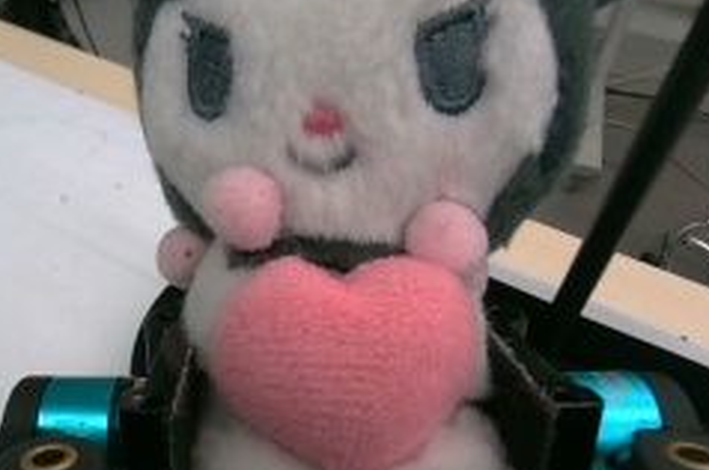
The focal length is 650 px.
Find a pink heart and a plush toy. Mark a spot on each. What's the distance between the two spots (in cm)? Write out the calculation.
Pink heart: pixel (353, 364), depth ≈ 7.2 cm
Plush toy: pixel (347, 236), depth ≈ 7.9 cm
Difference across the image ≈ 1.5 cm
Depth difference = 7.9 - 7.2 = 0.7 cm
Straight-line distance = √(difference across the image² + depth difference²) = √(1.5² + 0.7²) = 1.7 cm
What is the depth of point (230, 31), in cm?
7.3
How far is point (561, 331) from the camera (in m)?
0.266
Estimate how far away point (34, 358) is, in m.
0.294
